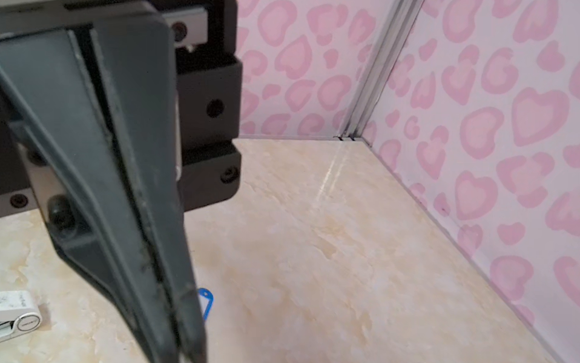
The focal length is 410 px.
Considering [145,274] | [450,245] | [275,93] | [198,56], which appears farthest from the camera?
[275,93]

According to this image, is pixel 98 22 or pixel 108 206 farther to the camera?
pixel 98 22

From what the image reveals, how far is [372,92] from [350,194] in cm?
25.9

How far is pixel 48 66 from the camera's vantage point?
0.088 meters

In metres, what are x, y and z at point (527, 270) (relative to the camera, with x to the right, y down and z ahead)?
(0.314, 0.119, 0.633)

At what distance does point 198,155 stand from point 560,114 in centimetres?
59.9

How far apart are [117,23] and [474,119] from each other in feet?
2.274

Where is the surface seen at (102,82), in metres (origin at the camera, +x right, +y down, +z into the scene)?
(-0.045, -0.022, 0.093)

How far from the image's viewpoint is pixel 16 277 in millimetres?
380

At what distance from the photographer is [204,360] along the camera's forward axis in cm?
7.1

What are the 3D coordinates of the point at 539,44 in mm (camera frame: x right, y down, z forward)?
(315, -164, 645)

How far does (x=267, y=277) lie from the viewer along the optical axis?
19.89 inches

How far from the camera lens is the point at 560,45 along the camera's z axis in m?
0.624

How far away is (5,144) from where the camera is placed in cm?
10.6

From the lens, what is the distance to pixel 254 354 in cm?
41.3

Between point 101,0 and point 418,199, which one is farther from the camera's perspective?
point 418,199

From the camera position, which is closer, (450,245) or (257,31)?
(450,245)

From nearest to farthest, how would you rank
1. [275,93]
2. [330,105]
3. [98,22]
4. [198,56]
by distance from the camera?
1. [98,22]
2. [198,56]
3. [275,93]
4. [330,105]

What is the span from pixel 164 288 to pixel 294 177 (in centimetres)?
62.9

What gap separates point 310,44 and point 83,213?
0.767m

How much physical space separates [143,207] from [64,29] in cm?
5.0

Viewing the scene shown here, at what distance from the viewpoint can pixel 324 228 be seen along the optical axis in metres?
0.620

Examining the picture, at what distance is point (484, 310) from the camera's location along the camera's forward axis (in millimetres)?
588
